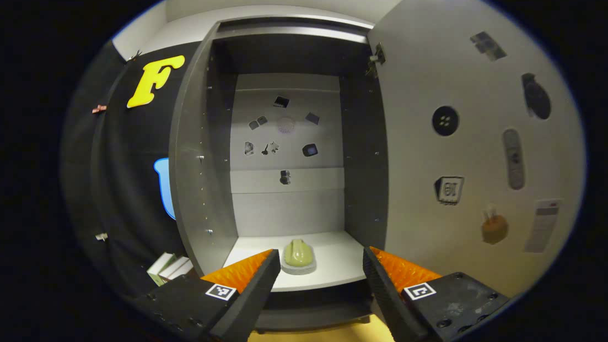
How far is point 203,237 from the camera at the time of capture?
262 mm

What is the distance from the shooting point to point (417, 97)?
0.667 ft

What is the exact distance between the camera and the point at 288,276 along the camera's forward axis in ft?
1.029

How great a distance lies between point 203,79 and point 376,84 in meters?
0.350

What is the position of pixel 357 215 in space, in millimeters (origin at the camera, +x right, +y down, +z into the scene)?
(150, 146, 471)

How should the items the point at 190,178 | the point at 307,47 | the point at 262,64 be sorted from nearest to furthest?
1. the point at 190,178
2. the point at 307,47
3. the point at 262,64

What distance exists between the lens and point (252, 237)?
52.2 cm

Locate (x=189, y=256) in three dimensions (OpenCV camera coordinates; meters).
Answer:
(-0.192, 0.158, 0.212)

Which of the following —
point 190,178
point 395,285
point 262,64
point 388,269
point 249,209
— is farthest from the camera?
point 249,209

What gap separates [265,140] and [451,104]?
0.490 m

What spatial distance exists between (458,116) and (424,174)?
0.110 m

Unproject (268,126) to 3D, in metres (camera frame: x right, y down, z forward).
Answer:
(-0.115, -0.156, 0.531)

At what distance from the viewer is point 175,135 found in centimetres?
20.2

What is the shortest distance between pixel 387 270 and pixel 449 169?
6.39 inches

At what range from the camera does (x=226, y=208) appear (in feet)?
1.435

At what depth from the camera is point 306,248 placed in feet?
1.271

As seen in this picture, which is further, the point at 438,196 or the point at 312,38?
the point at 312,38

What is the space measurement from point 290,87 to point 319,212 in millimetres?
485

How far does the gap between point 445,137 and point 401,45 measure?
0.205 m

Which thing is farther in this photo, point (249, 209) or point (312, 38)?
point (249, 209)

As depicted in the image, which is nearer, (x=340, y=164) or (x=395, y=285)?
(x=395, y=285)

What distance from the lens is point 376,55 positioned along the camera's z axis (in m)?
0.272

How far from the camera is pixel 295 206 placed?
0.555 m
